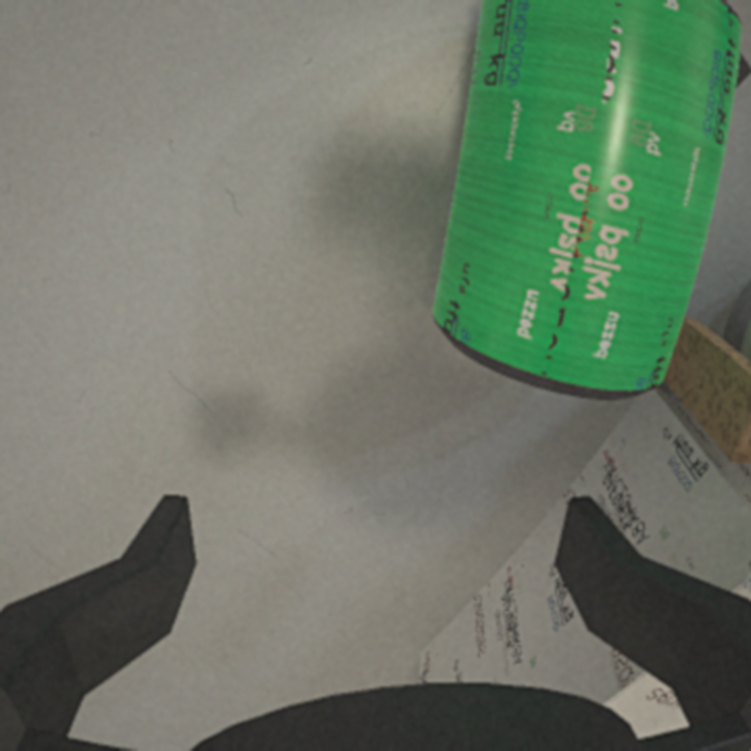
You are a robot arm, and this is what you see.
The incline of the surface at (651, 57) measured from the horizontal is 2°.
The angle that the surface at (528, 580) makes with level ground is 90°.
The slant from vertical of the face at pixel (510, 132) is 39°.
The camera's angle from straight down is 24°.
